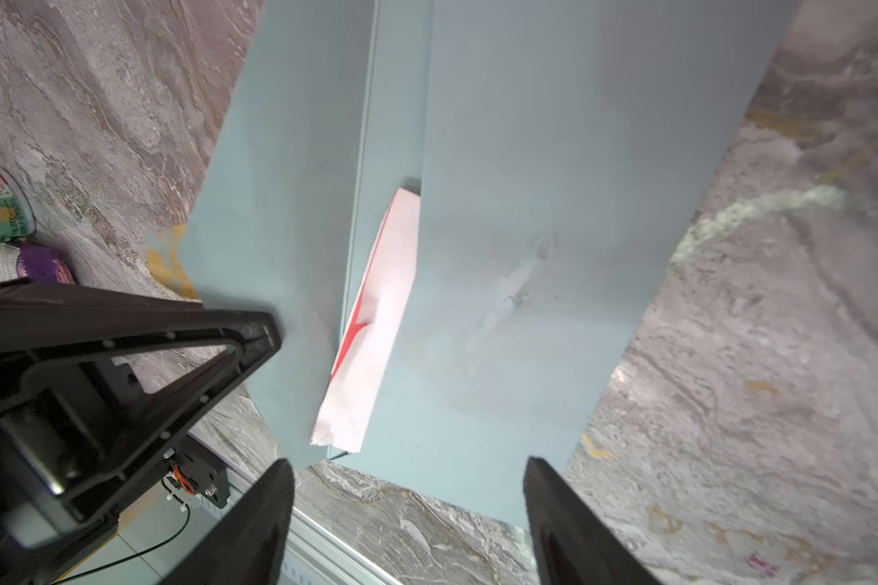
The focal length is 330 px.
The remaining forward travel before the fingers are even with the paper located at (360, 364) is 6.8 centimetres.
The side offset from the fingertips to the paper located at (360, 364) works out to 2.3 centimetres to the left.
